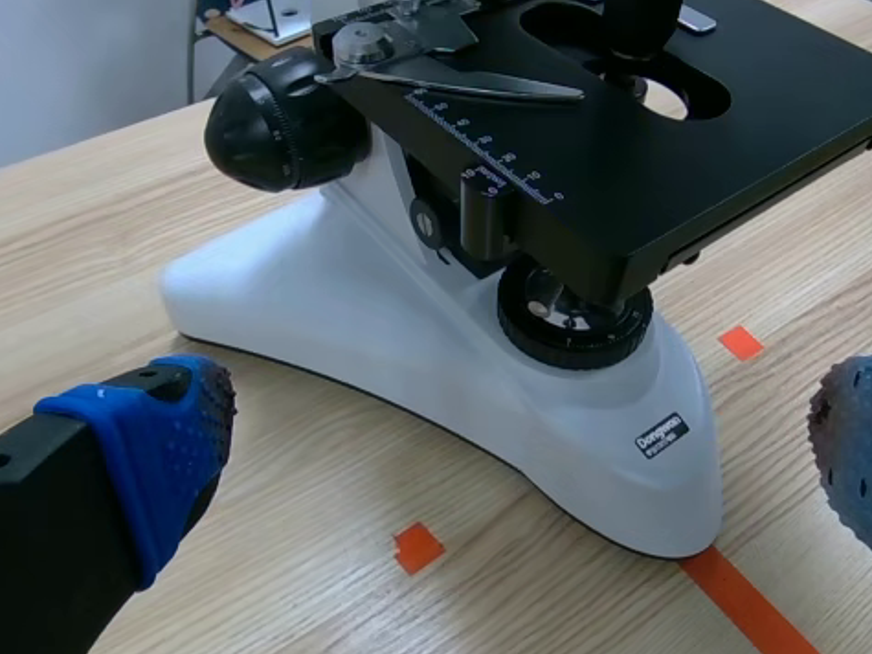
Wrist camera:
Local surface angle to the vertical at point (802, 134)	87 degrees
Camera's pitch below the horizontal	47 degrees
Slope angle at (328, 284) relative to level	24 degrees
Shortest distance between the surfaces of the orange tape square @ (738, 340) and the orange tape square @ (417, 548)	8 in
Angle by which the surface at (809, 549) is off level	0 degrees
